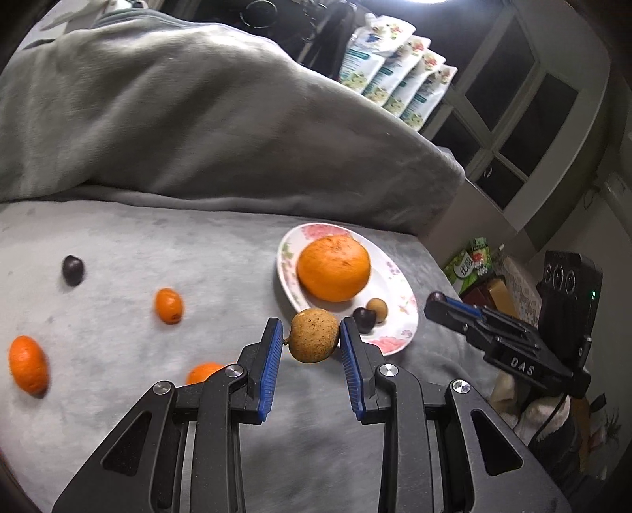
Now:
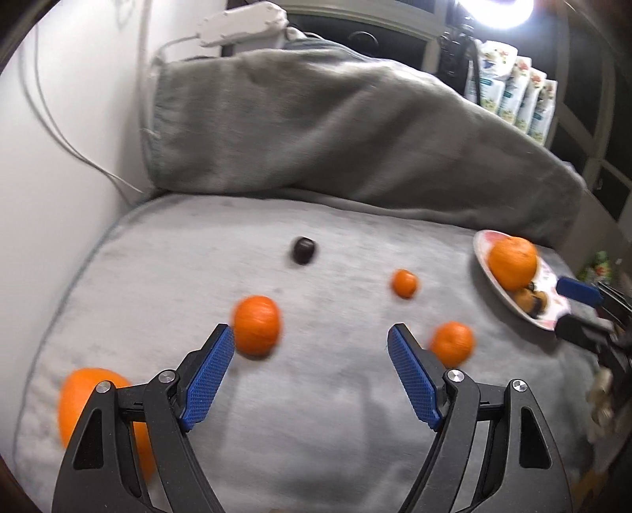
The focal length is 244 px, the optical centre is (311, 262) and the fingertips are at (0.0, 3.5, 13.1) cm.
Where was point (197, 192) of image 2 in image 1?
[12, 200]
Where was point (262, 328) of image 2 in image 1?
[21, 374]
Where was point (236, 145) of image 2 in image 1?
[37, 145]
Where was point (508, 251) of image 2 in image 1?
[323, 256]
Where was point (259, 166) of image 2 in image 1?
[53, 168]
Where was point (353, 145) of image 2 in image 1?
[138, 132]
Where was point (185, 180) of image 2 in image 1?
[3, 188]
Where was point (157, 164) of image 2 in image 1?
out of view
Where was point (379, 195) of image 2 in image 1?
[178, 185]
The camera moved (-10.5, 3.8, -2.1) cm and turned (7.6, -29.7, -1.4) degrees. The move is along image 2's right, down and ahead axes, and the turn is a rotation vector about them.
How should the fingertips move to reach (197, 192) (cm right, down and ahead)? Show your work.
Match in image 1: (12, 200)
Lens distortion: too large to triangulate
Estimated depth ≈ 30.1 cm
Right of the camera ≈ -15.8 cm
Down from the camera ≈ -9.7 cm
From the fingertips = (right, down, depth) - fingertips = (-15.8, -9.7, 30.1) - (0.0, 3.5, 13.1) = (-15.8, -13.2, 17.0) cm
Would the fingertips close on that exact spot? no
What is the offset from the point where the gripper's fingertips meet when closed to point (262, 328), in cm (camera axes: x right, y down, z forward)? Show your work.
Match in image 1: (21, 374)
Lens distortion: too large to triangulate
Estimated depth ≈ 14.5 cm
Right of the camera ≈ -3.1 cm
Down from the camera ≈ 4.1 cm
From the fingertips = (right, down, depth) - fingertips = (-3.1, 4.1, 14.5) - (0.0, 3.5, 13.1) = (-3.1, 0.6, 1.4) cm
Would the fingertips close on that exact spot? maybe
